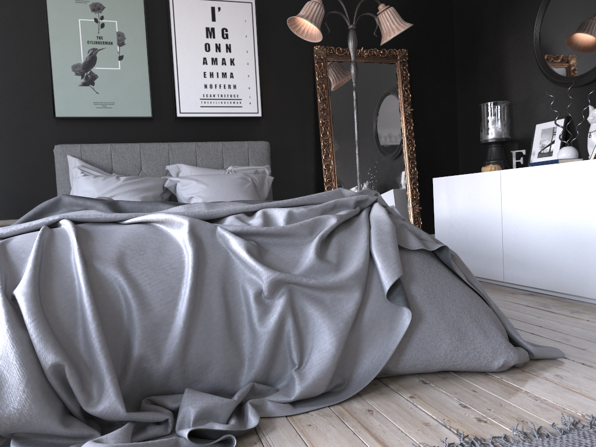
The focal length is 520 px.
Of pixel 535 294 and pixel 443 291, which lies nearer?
pixel 443 291

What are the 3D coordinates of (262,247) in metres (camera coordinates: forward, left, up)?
(2.07, 0.14, -0.05)

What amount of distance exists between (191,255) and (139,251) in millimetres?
203

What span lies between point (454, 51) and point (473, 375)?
4225mm

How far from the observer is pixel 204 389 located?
5.99ft

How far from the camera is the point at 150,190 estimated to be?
154 inches

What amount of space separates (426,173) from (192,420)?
13.9ft

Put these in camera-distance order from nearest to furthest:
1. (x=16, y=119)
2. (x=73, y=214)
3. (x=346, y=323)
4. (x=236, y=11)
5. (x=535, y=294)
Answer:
1. (x=346, y=323)
2. (x=73, y=214)
3. (x=535, y=294)
4. (x=16, y=119)
5. (x=236, y=11)

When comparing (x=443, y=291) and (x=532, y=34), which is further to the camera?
(x=532, y=34)

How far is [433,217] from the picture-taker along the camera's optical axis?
5.35m

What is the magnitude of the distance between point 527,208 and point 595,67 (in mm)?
1157

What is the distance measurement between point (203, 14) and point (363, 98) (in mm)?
1656

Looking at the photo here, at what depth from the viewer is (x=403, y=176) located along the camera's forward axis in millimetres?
5084

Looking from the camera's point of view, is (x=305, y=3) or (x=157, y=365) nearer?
(x=157, y=365)

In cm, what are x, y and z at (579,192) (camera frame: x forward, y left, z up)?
(317, -173, 25)

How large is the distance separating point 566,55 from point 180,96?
314cm

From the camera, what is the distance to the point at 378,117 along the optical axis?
503 cm

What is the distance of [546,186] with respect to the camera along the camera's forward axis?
135 inches

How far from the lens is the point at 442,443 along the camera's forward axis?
1.49 meters

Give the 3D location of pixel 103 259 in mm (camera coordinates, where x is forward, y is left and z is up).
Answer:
(1862, 702, -94)

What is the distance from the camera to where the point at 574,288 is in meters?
3.26

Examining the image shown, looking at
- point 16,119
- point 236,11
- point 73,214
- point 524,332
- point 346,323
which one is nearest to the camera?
point 346,323

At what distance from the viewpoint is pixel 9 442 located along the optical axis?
1608 mm
